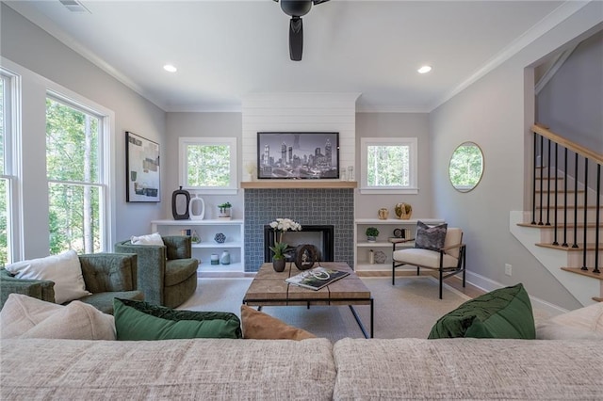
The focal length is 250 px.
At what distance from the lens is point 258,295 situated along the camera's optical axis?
2.00m

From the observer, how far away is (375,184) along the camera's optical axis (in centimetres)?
461

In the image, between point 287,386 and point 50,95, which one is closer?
point 287,386

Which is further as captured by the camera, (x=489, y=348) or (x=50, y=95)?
(x=50, y=95)

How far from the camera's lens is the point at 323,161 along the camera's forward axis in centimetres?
408

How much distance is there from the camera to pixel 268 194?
4.04m

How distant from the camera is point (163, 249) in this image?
2.66 meters

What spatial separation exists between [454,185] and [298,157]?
2444 millimetres

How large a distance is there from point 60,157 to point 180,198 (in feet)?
6.21

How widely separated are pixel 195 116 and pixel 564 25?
15.9ft

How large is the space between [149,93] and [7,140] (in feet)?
7.25

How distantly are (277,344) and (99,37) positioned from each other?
3.38 meters

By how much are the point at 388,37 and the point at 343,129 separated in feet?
5.32

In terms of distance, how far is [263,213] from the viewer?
4.04 meters

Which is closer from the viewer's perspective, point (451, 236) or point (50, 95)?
point (50, 95)

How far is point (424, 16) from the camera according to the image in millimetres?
2270

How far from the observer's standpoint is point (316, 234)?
13.9ft

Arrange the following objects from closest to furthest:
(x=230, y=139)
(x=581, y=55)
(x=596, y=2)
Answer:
(x=596, y=2) < (x=581, y=55) < (x=230, y=139)

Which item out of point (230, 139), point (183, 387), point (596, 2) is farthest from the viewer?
point (230, 139)

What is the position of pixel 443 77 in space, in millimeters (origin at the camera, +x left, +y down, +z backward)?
(-1942, -1684, -3471)

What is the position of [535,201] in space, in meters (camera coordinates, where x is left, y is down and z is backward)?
(-2.58, 0.02, -2.79)

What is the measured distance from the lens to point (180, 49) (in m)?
2.77

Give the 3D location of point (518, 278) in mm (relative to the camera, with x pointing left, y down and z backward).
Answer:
(-2395, 857, -2795)
